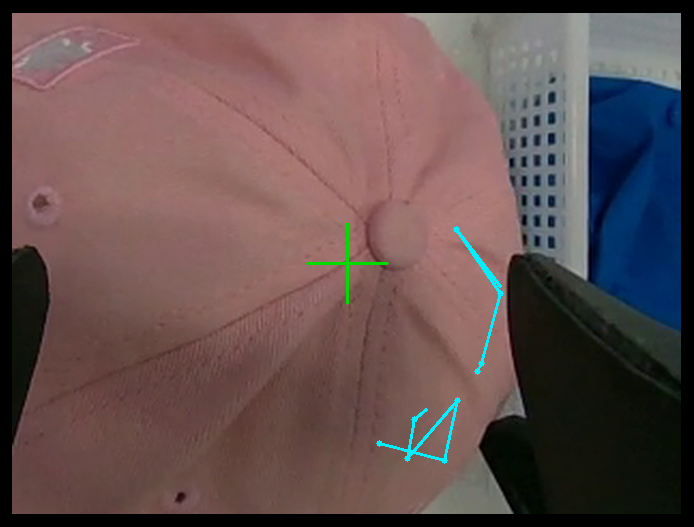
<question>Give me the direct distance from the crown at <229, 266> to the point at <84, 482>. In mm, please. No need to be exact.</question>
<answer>roughly 50 mm</answer>
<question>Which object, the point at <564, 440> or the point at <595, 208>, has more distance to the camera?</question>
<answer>The point at <595, 208> is further.</answer>
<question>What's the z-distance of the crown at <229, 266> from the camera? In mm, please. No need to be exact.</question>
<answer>The depth is 161 mm.</answer>
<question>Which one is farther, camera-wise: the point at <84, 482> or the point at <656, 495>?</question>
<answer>The point at <84, 482> lies farther out.</answer>
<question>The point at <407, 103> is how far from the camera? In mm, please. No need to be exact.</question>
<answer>191 mm.</answer>
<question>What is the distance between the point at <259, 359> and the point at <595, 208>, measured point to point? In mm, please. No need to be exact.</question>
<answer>Somewhere around 333 mm.</answer>
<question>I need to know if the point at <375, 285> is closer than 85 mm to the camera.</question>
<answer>No</answer>
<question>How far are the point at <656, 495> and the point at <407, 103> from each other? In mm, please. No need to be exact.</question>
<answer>About 117 mm apart.</answer>
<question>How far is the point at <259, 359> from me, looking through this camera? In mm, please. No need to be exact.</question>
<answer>It's roughly 163 mm from the lens.</answer>
